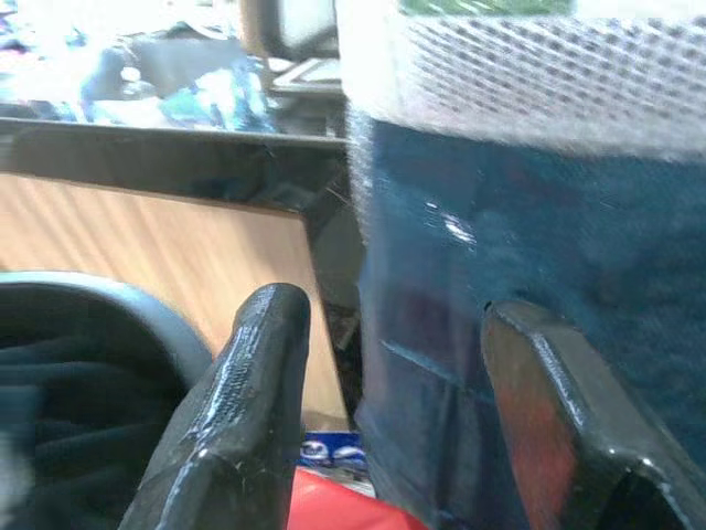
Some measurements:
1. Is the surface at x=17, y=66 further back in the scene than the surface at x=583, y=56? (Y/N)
Y
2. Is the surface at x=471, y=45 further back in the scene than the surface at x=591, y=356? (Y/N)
Y
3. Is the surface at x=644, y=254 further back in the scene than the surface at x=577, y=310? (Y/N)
N
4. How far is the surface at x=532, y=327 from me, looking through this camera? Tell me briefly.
Looks like 8 centimetres.
